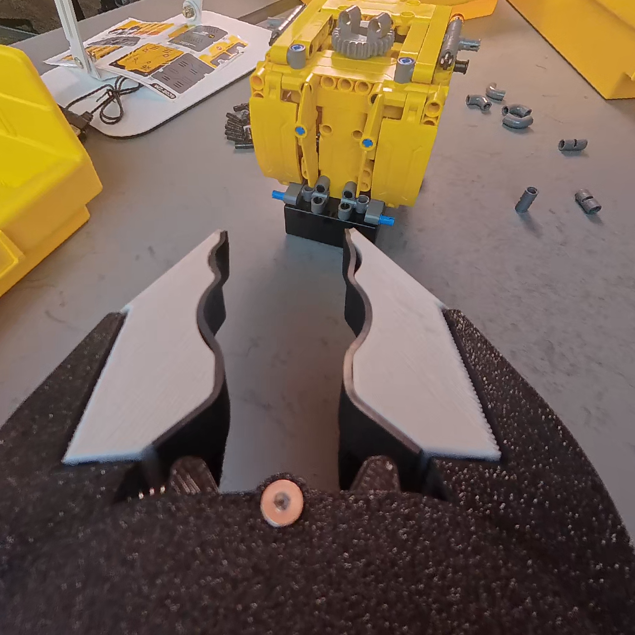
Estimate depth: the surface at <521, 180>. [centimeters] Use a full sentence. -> Looking through the camera, the surface at <521, 180> is about 25.9 centimeters away.
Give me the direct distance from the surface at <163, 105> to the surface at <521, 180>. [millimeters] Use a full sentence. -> The segment joining the surface at <163, 105> and the surface at <521, 180> has a length of 297 millimeters.
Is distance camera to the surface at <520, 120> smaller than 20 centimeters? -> No.
